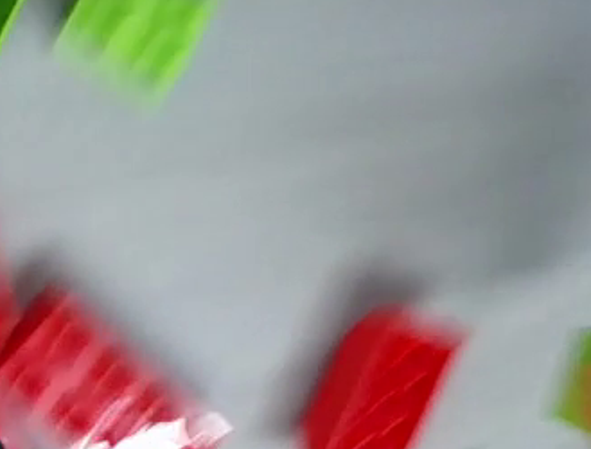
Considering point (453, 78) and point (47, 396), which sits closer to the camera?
point (47, 396)

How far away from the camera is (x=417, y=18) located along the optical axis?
0.24m

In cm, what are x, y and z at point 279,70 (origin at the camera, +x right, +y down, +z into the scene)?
(-0.5, -4.5, 22.0)

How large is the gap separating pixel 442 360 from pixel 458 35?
0.11 m

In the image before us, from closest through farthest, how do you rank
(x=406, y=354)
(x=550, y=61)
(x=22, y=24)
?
1. (x=22, y=24)
2. (x=406, y=354)
3. (x=550, y=61)

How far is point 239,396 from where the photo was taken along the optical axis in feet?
0.77

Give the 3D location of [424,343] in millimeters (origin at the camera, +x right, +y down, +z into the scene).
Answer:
(41, 38, 237)

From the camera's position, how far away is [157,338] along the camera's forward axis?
21.6cm

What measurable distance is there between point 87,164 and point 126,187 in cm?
1.3

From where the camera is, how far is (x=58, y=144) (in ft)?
0.63

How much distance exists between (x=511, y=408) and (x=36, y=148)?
21.3cm

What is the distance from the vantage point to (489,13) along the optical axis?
255mm

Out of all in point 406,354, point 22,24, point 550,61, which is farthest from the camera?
point 550,61

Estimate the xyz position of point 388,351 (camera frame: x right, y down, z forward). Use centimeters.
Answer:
(2.9, 4.0, 23.3)

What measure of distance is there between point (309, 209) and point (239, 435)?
0.250 feet

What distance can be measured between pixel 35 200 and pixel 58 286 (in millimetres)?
25

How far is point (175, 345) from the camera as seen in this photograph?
0.22 metres

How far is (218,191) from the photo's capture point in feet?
0.71

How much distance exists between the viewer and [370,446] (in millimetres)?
236

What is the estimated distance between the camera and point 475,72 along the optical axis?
257 mm

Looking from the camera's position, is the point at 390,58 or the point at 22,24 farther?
the point at 390,58

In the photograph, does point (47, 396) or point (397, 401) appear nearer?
point (47, 396)

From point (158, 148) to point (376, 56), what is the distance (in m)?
0.08
